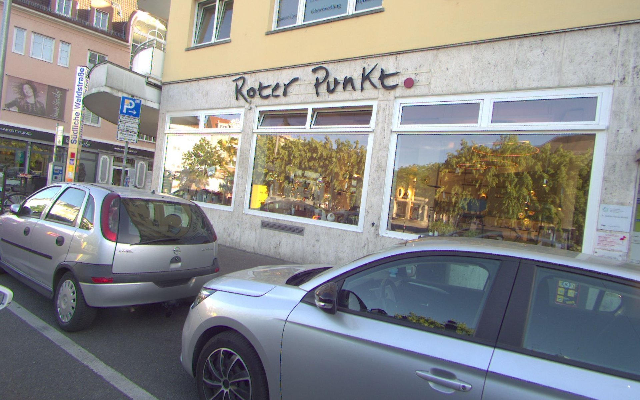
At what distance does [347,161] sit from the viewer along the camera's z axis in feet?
41.5

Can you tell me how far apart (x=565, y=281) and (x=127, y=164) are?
28.9 metres

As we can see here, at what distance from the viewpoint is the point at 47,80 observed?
71.5ft

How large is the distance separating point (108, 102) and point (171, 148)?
93.3 inches

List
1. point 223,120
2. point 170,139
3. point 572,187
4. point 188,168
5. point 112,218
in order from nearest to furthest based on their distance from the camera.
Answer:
point 112,218, point 572,187, point 170,139, point 188,168, point 223,120

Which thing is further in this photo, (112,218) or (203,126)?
(203,126)

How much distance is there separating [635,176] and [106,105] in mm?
13082

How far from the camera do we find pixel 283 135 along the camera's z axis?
7865 mm

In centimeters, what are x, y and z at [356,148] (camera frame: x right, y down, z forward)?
(124, -204, 1164)

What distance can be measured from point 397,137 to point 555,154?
8149 millimetres

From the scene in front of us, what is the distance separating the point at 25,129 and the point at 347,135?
2453cm

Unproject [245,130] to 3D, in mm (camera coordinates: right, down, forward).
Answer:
(-1923, -1922, 8348)

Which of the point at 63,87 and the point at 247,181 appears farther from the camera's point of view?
the point at 63,87

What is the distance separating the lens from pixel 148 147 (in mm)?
25723

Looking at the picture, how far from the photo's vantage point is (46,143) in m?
22.0

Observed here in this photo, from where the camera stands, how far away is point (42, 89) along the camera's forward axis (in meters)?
21.7

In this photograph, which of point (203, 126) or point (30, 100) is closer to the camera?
point (203, 126)

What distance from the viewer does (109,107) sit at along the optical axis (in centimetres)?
1084

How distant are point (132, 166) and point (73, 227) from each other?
2651 centimetres

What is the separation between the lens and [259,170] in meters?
8.53

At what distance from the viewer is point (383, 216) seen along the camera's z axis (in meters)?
6.43

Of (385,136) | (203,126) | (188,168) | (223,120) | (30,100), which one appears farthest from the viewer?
(30,100)

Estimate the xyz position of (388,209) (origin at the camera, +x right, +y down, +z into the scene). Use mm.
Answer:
(1309, 15, 6404)
